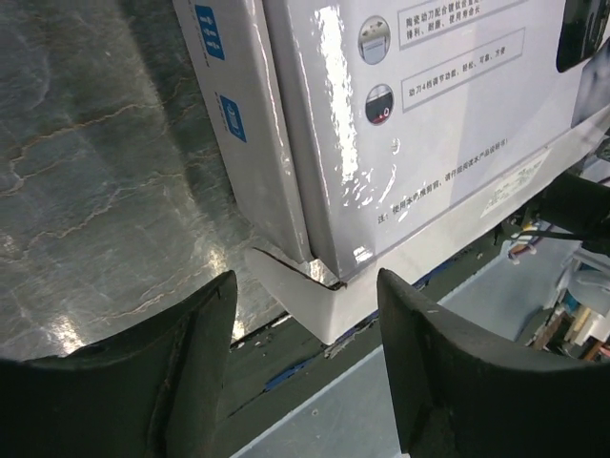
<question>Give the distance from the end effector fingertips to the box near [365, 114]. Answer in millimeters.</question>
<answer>About 66 millimeters.</answer>
